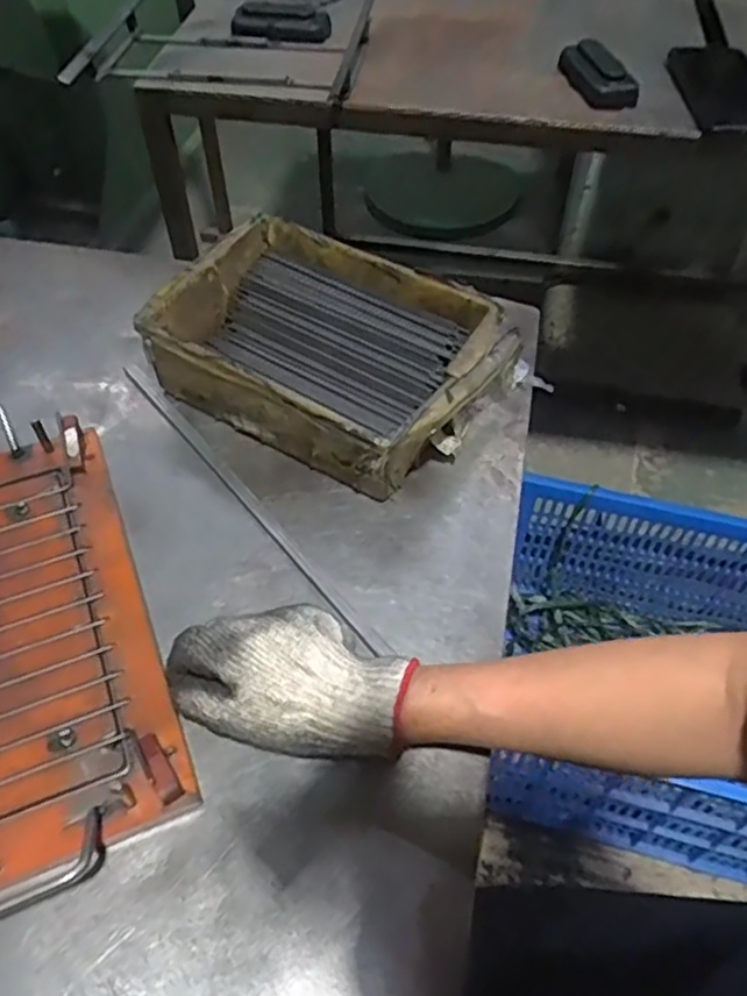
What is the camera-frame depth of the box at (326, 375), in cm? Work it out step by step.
Edge pixels: (149, 301), (448, 453)
True size across the line of sight: about 27.5 cm
Apparent size = sqrt((448 - 149)^2 + (453 - 301)^2) = 335 px
Focal length: about 750 px
Depth = focal length * true size / apparent size = 750 * 27.5 / 335 = 61.6 cm
